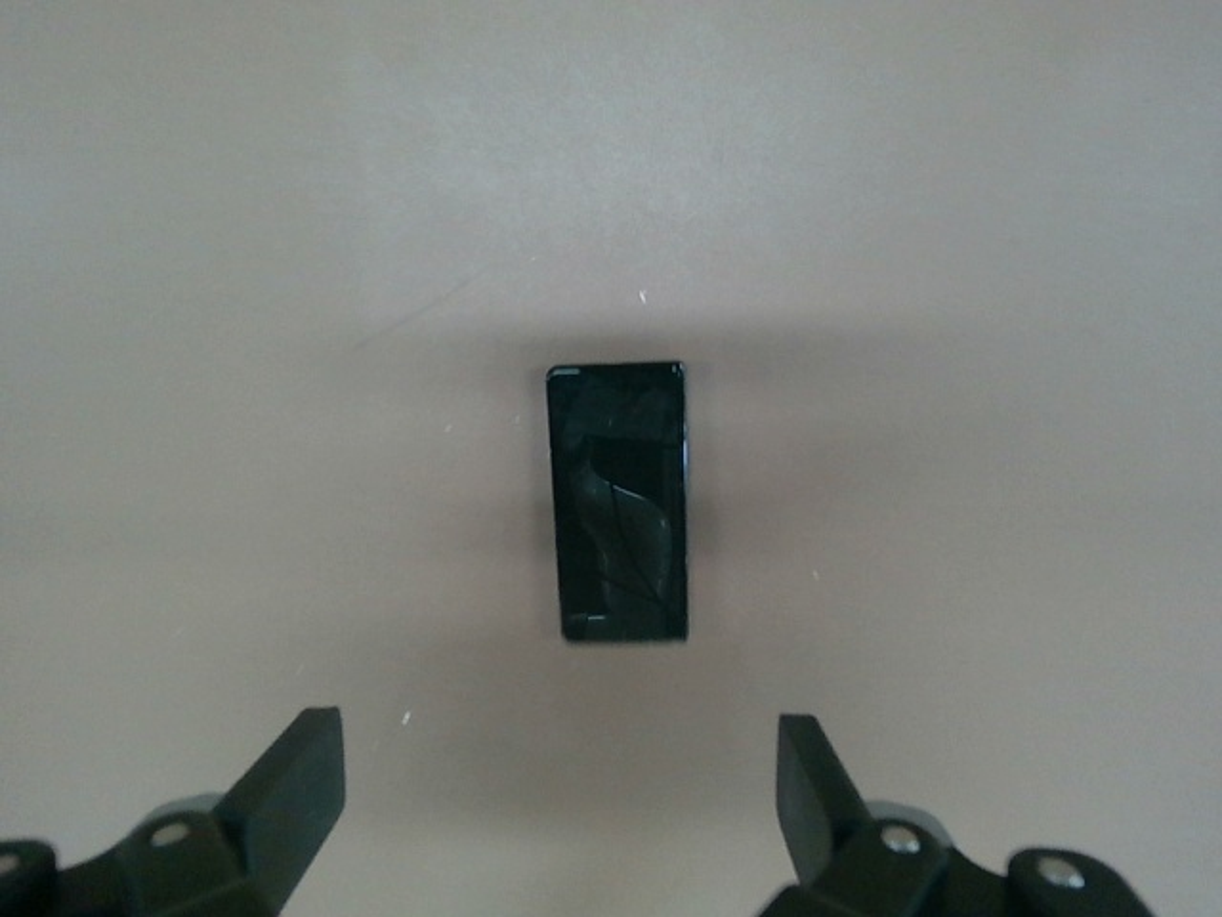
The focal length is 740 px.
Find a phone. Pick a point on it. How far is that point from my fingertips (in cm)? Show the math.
Where the fingertips would meet: pixel (567, 730), depth ≈ 16.4 cm
Phone: pixel (617, 503), depth ≈ 39.3 cm
Forward = object depth − fingertip depth = 39.3 − 16.4 = 22.9 cm
Right of the fingertips ≈ 1.2 cm
Down from the fingertips ≈ -3.8 cm
Total distance = √(forward² + right² + down²) = √(22.9² + 1.2² + (-3.8)²) = 23.2 cm
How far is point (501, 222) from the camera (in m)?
0.364
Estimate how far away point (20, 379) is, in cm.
38.8
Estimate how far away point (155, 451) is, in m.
0.398
